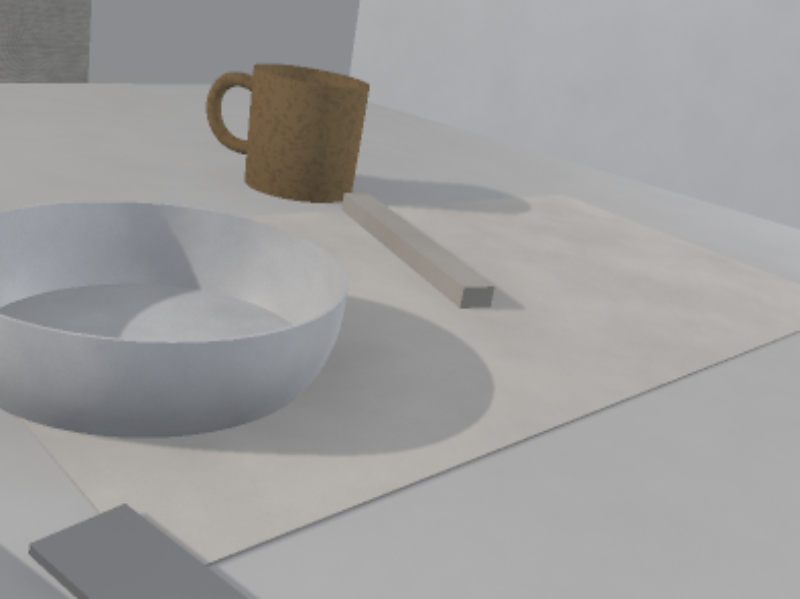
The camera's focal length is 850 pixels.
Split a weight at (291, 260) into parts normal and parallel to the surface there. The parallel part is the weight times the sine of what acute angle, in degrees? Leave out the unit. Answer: 86
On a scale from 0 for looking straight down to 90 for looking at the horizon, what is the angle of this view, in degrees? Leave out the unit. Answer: 69
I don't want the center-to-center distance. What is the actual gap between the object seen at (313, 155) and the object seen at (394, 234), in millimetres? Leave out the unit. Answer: 19
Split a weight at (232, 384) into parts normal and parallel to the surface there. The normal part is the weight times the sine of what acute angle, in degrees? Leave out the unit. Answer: 8
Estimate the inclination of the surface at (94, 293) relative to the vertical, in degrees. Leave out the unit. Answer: 88
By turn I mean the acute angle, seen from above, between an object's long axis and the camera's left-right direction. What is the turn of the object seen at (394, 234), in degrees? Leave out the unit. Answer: 64
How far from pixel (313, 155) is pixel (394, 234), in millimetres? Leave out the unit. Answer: 100
